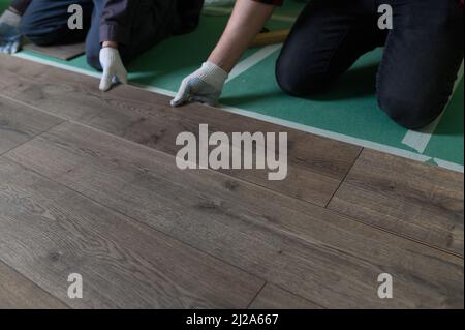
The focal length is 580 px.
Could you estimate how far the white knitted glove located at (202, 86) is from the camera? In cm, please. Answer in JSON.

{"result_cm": 148.7}

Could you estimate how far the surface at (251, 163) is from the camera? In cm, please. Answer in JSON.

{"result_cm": 126.1}

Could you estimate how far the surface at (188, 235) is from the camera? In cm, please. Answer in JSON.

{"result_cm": 110.6}

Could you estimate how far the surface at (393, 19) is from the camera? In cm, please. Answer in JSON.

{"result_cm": 137.4}

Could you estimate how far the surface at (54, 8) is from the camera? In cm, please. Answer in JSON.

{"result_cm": 191.8}

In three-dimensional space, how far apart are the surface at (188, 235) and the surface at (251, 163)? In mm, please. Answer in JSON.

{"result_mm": 241}

